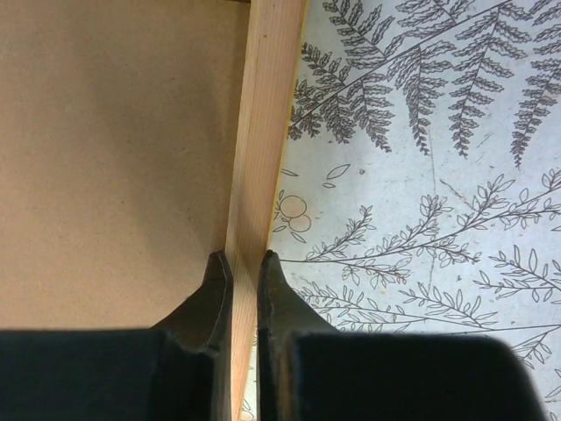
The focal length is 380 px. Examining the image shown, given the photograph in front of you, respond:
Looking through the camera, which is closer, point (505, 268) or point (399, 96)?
point (399, 96)

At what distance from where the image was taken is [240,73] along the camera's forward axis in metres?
0.125

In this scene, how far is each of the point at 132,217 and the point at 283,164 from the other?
65 mm

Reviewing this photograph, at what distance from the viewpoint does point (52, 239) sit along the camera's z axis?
158 mm

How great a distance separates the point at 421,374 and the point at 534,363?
17.7 centimetres

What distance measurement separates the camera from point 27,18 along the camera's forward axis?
12.0 cm

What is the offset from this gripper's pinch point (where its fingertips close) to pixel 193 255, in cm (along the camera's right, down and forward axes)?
(-2.3, -0.1, 0.8)

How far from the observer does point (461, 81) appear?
0.413ft

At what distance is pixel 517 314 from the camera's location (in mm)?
161

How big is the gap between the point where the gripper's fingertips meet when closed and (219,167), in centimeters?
3.8

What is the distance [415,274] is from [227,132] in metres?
0.093

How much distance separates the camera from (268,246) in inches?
6.16

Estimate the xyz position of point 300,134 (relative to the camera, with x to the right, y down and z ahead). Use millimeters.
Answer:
(7, -27, 137)

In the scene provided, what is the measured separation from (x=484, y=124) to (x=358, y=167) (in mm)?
42

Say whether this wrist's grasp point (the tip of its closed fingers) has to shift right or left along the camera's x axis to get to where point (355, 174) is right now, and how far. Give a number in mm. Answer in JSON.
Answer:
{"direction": "right", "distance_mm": 41}

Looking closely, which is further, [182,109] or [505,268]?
[505,268]

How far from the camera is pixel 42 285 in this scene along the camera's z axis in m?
0.169

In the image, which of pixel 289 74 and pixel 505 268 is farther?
pixel 505 268

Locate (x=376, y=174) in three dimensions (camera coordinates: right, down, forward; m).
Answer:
(0.034, -0.013, 0.141)

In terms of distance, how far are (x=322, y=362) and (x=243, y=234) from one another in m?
0.116

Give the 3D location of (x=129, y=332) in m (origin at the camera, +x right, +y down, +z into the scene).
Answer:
(-0.014, 0.011, 0.033)

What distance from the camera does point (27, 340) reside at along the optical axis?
32mm

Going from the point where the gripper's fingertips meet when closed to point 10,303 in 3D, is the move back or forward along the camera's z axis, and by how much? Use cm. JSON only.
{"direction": "forward", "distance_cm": 2.8}

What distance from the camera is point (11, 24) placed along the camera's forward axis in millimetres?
122

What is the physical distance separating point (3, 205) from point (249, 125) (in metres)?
0.113
